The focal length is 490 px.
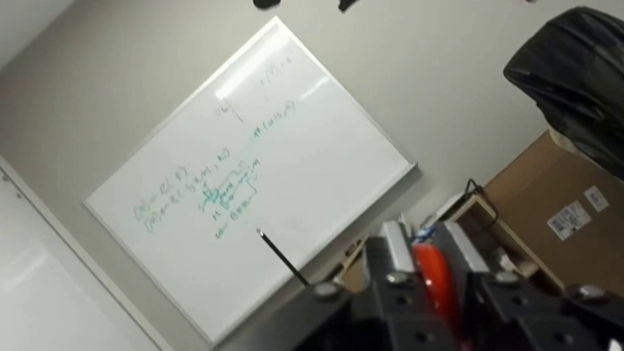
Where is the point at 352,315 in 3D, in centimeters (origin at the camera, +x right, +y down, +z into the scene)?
(0.9, 3.3, 11.5)

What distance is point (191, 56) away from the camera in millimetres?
2670

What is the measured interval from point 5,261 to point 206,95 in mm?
1211

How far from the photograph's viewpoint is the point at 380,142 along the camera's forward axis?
253.2 cm

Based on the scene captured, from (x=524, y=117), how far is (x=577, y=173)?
0.395 meters

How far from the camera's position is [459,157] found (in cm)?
247.5

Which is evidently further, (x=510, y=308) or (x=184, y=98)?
(x=184, y=98)

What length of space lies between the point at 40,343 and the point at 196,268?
855 mm

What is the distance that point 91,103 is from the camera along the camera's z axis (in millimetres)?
2749

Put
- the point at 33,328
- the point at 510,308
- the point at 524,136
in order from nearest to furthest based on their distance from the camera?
1. the point at 510,308
2. the point at 33,328
3. the point at 524,136

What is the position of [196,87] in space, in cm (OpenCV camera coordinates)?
(-61.2, -46.3, 266.3)

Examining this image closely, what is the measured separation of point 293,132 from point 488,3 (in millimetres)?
1155

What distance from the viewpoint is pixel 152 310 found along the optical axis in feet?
8.823

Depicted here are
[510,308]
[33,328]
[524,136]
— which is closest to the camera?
[510,308]

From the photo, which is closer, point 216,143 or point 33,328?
point 33,328

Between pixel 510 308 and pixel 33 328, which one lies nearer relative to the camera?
pixel 510 308

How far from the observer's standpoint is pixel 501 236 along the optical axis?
2075mm

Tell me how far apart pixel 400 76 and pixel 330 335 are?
250.1 centimetres

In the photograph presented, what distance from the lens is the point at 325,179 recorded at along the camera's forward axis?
257.6 centimetres

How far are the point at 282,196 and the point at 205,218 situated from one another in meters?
0.437

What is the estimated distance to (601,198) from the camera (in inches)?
85.46

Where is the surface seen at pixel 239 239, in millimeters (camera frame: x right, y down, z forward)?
(-386, 342, 2645)

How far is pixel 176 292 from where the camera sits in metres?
2.692
